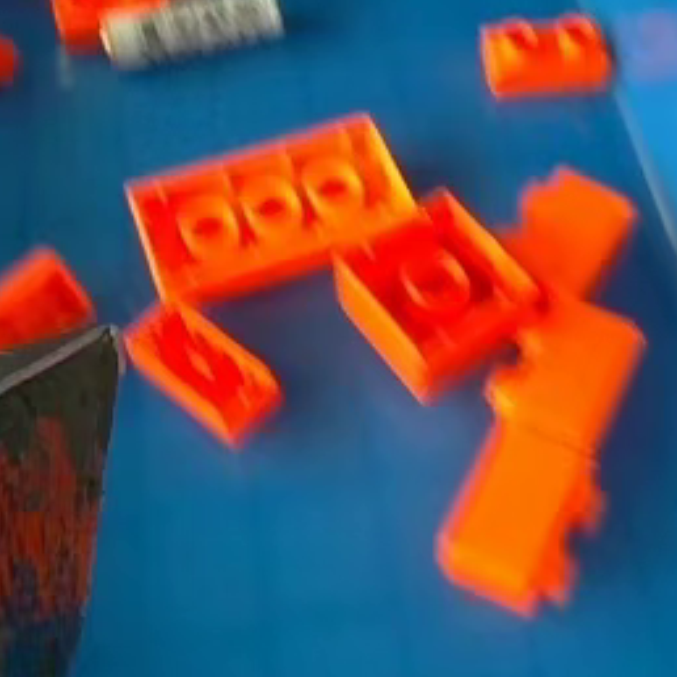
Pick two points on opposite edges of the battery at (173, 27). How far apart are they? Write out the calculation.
Real size ≈ 4.6 cm
Endpoints: (102, 42), (279, 5)
Apparent size = √((279 - 102)² + (42 - 5)²) = 181 px
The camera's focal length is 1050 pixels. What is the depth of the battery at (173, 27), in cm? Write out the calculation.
Distance from the camera = focal length × real size / apparent size = 1050 × 4.6 / 181 = 26.7 cm
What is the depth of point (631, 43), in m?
0.253
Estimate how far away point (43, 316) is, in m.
0.224
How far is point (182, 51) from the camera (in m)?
0.272
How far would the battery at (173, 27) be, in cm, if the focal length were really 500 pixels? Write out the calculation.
Distance from the camera = focal length × real size / apparent size = 500 × 4.6 / 181 = 12.7 cm
